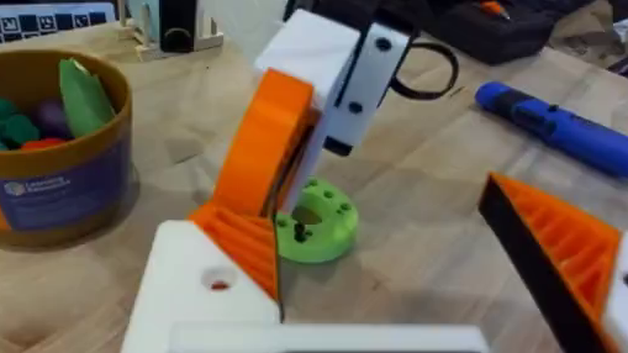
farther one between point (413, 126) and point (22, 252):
Point (413, 126).
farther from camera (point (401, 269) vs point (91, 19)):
Point (91, 19).
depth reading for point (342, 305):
0.337 m.
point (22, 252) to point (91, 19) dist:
1.362 m.
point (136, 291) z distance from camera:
0.309 m.
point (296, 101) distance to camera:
0.161 m.
